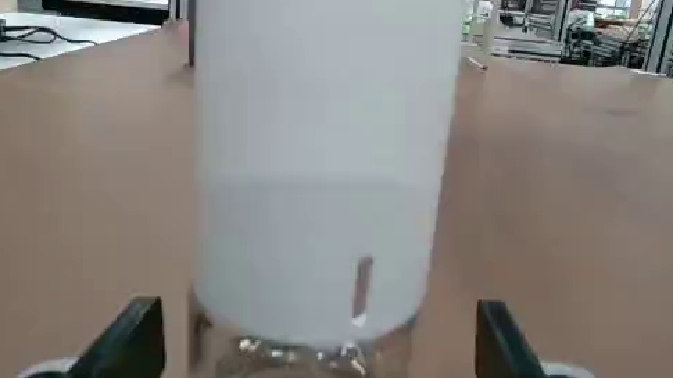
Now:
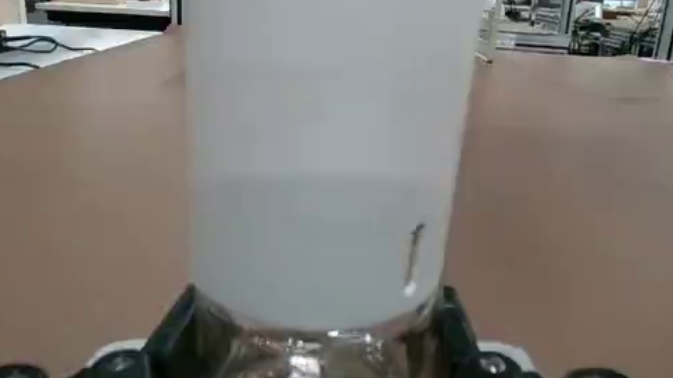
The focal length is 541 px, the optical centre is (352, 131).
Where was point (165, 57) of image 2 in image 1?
[163, 53]
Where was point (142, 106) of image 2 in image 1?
[144, 102]
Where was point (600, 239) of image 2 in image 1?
[590, 250]
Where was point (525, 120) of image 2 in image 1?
[519, 129]
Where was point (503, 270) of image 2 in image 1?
[498, 277]
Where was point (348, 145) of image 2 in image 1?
[382, 168]
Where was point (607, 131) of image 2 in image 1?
[597, 142]
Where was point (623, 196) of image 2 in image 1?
[612, 208]
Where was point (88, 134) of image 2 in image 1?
[93, 129]
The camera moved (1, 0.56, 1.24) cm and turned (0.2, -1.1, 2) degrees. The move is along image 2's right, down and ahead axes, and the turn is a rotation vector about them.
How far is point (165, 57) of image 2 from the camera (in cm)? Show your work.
Match in image 1: (163, 53)
Lens distortion: small
Corrected for the turn = (163, 53) rotated by (-0.2, 1.1, -2) degrees = (172, 62)
Shift in x = 172 - 165 = 7 px, too small to triangulate
Depth ≈ 88.5 cm
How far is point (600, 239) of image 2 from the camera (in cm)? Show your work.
Match in image 1: (590, 250)
Lens distortion: small
Corrected for the turn = (590, 250) rotated by (-0.2, 1.1, -2) degrees = (607, 244)
Shift in x = 607 - 600 = 7 px, too small to triangulate
Depth ≈ 32.2 cm
